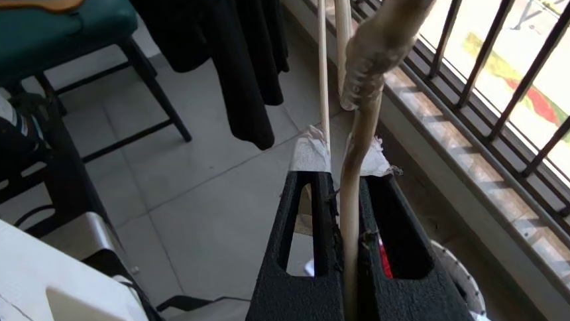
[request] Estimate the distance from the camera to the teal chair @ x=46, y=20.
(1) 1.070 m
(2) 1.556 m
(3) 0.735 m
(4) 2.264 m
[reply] 1
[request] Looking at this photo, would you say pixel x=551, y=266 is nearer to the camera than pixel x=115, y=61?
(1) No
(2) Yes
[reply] 2
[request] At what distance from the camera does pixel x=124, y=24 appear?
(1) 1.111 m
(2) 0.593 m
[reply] 1
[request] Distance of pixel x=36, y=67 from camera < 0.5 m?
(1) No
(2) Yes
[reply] 1
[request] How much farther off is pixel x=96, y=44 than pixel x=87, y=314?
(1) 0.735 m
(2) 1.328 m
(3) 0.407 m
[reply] 1
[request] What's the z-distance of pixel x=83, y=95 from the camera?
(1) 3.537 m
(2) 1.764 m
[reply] 2
